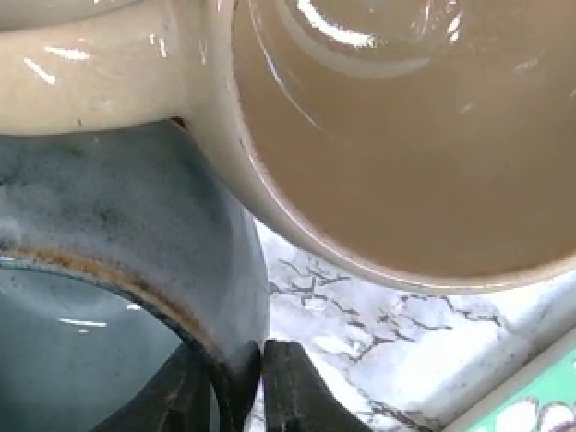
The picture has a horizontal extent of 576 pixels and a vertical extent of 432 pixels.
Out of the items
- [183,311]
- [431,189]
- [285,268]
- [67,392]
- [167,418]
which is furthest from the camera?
[285,268]

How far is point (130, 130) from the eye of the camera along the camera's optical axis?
134mm

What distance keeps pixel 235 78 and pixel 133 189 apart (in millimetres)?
34

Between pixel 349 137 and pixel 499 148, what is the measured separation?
1.27 inches

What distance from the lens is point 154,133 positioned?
137mm

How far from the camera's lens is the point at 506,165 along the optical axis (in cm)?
14.5

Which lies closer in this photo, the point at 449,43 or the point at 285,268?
the point at 449,43

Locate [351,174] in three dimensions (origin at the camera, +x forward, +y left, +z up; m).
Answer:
(0.143, -0.012, 0.008)

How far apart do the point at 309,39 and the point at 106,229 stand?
92 millimetres

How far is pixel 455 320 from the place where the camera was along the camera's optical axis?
0.241m

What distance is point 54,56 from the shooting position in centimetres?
10.7

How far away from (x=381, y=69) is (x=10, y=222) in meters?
0.112

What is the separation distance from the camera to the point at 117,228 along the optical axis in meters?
0.118

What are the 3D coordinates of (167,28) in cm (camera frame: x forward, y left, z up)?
(10.7, 1.8, 2.7)

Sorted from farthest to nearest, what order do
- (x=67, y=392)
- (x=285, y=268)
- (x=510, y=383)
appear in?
(x=510, y=383) > (x=285, y=268) > (x=67, y=392)

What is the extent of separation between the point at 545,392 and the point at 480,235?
15.1cm

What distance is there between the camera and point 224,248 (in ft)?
0.446

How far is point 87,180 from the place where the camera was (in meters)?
0.121

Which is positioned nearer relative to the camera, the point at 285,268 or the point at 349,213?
the point at 349,213

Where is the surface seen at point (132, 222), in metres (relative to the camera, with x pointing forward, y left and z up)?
(0.120, 0.026, -0.001)

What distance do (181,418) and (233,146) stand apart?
39mm

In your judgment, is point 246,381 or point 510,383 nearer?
point 246,381

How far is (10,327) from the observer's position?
174 mm
